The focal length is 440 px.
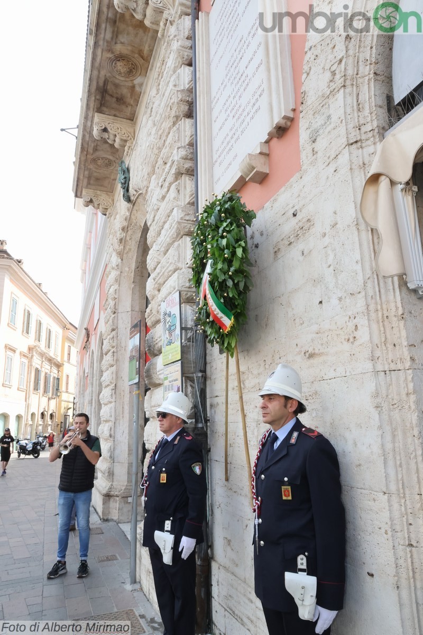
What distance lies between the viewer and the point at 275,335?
317 centimetres

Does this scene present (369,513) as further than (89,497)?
No

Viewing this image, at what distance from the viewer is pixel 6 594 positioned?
4652mm

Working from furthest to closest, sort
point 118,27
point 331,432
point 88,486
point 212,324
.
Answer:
1. point 118,27
2. point 88,486
3. point 212,324
4. point 331,432

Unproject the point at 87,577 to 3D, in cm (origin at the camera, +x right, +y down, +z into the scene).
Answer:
(-145, 302, 513)

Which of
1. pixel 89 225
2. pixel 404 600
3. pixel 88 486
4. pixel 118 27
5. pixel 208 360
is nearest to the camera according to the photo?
pixel 404 600

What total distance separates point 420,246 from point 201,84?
362 cm

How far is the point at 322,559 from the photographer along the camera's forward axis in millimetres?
2072

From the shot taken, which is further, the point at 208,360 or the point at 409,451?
the point at 208,360

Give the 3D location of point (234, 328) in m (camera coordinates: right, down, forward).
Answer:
(0.17, 0.08, 3.25)

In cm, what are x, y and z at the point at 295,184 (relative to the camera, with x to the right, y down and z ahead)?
(57, -91, 302)

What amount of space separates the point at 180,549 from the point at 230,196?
2658mm

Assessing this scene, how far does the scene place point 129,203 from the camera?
816cm

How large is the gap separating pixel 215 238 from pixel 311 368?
1.21 metres

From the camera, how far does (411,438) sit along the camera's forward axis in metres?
2.05

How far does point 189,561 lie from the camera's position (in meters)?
3.38

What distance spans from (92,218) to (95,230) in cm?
377

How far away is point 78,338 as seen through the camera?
3095 centimetres

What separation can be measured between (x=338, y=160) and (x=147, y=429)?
3.96m

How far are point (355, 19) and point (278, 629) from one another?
3.38 meters

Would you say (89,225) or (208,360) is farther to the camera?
(89,225)

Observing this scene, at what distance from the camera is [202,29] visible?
196 inches

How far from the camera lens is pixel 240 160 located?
383cm
